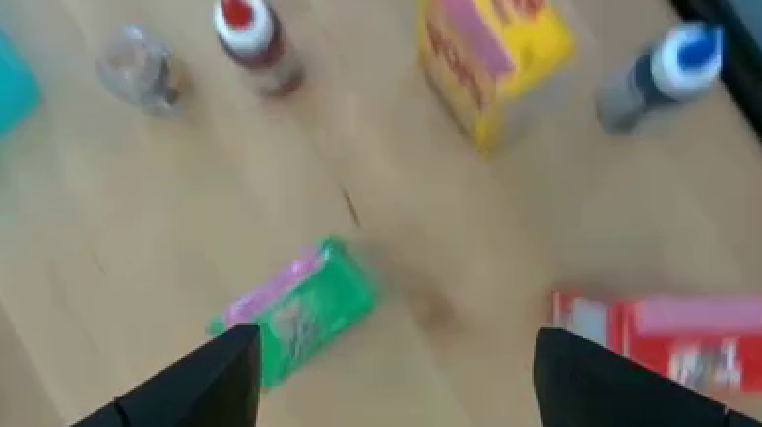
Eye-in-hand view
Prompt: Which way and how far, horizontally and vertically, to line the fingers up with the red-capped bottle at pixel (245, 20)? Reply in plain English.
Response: Shift it 56 mm to the left and 51 mm up.

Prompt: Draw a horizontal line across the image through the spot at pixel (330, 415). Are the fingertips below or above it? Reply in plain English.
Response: The fingertips appear above the spot at pixel (330, 415) in the image.

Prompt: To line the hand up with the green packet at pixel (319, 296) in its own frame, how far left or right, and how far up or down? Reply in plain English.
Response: To center the green packet at pixel (319, 296) on the tool axis, the gripper moves 18 mm to the left and 63 mm down.

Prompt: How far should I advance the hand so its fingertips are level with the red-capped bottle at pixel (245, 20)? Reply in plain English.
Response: About 236 mm along the axis.

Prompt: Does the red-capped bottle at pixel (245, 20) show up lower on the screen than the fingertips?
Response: No.

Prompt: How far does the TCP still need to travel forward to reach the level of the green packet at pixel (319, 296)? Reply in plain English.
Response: About 160 mm along the axis.

